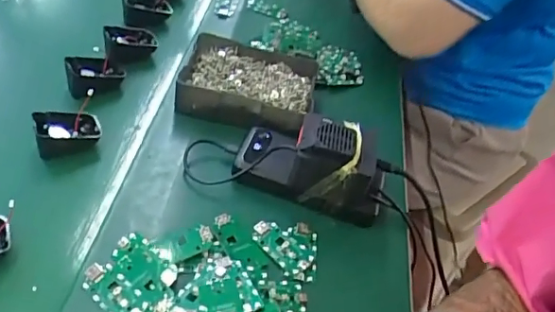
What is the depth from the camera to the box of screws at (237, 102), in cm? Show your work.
Edges: (180, 70), (312, 103)
True size parallel to the image plane ~ 16.7 cm
Apparent size = sqrt((312 - 180)**2 + (103 - 70)**2) = 136 px
Focal length ~ 530 px
Distance = focal length * true size / apparent size = 530 * 16.7 / 136 = 65.1 cm
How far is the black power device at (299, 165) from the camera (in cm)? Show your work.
Edges: (246, 135), (382, 185)
True size parallel to the image plane ~ 14.8 cm
Apparent size = sqrt((382 - 246)**2 + (185 - 135)**2) = 145 px
Distance = focal length * true size / apparent size = 530 * 14.8 / 145 = 54.1 cm
